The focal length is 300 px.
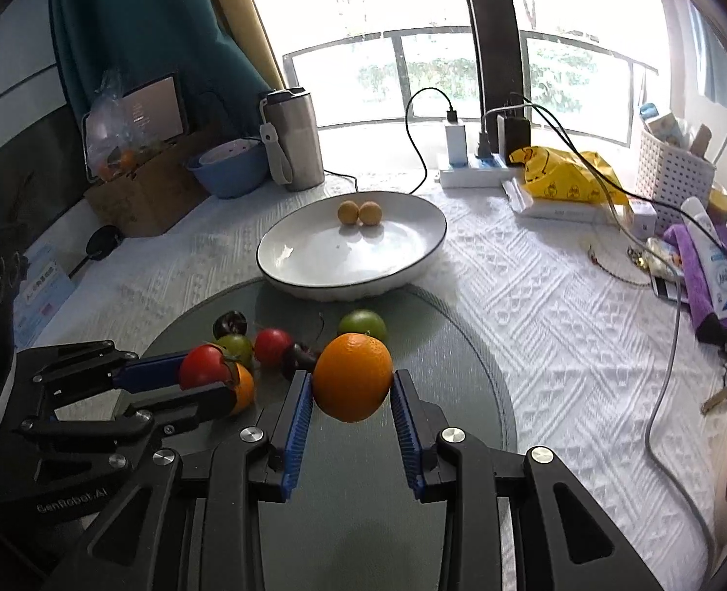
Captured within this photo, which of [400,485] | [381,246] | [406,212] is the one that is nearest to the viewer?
[400,485]

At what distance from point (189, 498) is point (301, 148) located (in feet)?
1.46

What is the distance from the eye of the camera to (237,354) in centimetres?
19.2

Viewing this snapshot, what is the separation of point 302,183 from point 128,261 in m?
0.33

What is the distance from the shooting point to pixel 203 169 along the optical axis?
1.360 feet

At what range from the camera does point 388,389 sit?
11.5 cm

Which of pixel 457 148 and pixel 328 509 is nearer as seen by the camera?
pixel 328 509

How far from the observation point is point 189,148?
0.45m

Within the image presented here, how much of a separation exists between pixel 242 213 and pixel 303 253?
0.666 feet

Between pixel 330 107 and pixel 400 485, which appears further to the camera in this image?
pixel 330 107

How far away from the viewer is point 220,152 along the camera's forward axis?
48.4cm

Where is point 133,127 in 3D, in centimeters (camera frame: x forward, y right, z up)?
(36.9, -42.4, 31.9)

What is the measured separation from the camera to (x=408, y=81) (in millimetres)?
1486

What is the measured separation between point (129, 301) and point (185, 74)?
49.4cm

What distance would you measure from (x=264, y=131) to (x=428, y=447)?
438 millimetres

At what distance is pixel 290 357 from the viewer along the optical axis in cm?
18.2

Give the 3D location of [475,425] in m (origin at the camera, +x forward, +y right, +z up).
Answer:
(0.150, 0.064, -0.073)

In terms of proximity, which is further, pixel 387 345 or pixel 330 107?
pixel 330 107

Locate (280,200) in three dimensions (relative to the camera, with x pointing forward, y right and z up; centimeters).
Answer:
(43.7, -12.8, 14.8)

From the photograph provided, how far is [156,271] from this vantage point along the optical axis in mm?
351

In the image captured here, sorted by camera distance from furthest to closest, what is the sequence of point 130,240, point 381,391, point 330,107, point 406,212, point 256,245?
point 330,107, point 130,240, point 256,245, point 406,212, point 381,391

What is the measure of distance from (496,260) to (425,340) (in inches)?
4.43

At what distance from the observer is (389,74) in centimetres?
150.4
